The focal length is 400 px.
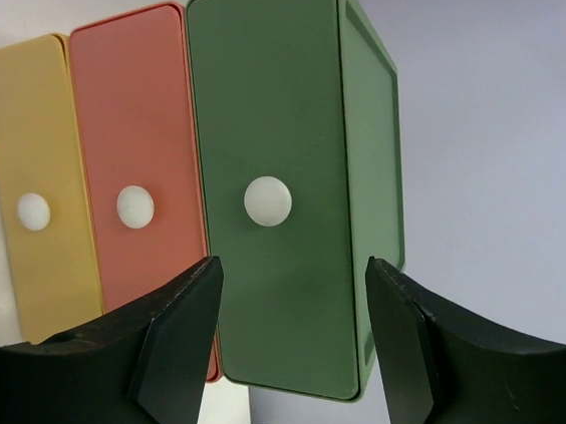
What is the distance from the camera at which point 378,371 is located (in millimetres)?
532

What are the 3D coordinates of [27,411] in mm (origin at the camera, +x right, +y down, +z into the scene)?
(-32, 25, 50)

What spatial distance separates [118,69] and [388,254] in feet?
0.675

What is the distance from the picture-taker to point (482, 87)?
45.5 centimetres

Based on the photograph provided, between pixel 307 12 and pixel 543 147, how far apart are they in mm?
402

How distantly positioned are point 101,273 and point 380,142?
0.189 meters

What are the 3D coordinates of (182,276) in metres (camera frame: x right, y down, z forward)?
(-0.031, 0.020, 0.122)

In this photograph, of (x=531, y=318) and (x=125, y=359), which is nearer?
(x=125, y=359)

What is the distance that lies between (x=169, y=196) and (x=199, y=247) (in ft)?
0.097

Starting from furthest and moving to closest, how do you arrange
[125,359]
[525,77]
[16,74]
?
[525,77]
[16,74]
[125,359]

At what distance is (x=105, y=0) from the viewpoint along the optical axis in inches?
12.76

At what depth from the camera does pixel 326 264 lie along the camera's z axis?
0.171 metres

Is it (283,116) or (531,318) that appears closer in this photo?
(283,116)

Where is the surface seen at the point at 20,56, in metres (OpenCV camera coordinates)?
(-0.144, -0.085, 0.217)

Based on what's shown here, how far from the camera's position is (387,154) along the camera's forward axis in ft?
0.950

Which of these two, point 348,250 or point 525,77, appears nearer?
point 348,250

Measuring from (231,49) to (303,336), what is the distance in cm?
13.2

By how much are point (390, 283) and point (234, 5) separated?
13.2 cm

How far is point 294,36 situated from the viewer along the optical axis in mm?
160

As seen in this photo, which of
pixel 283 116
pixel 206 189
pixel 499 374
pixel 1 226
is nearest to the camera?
pixel 499 374

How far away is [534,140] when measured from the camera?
44.1cm

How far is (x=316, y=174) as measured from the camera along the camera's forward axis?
0.166m

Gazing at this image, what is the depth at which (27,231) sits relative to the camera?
235 millimetres
